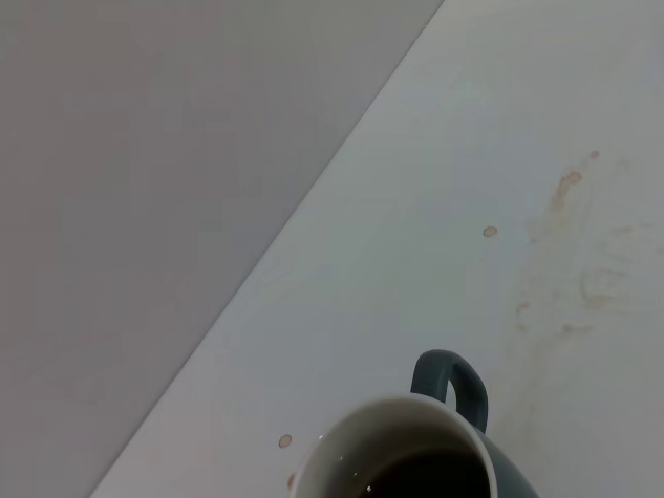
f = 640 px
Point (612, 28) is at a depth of 48 centimetres.
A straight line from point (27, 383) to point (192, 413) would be 10 centimetres long.
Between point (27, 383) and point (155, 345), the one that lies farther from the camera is point (155, 345).
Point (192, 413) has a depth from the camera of 42 centimetres.
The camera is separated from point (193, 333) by 45 centimetres.
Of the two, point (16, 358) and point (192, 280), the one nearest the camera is point (16, 358).
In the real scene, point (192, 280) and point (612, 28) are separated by 35 centimetres, point to point.
